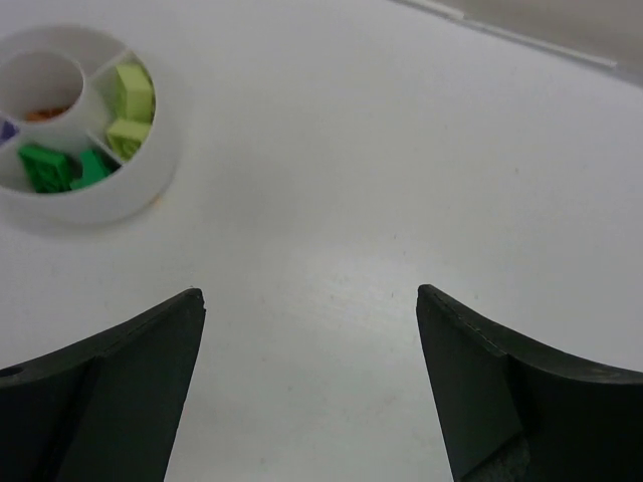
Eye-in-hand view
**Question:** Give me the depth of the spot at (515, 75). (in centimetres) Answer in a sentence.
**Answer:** The spot at (515, 75) has a depth from the camera of 47.6 centimetres.

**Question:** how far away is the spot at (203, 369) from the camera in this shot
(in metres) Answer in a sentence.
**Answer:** The spot at (203, 369) is at a depth of 0.353 metres.

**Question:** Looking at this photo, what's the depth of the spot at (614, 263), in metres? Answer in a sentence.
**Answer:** The spot at (614, 263) lies at roughly 0.430 metres from the camera.

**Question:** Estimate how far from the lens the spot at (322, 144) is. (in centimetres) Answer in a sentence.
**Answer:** In this image, the depth of the spot at (322, 144) is roughly 42.1 centimetres.

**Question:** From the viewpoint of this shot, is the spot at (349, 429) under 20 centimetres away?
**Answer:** No

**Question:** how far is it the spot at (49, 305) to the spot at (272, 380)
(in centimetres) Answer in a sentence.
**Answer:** distance from the spot at (49, 305) to the spot at (272, 380) is roughly 21.0 centimetres

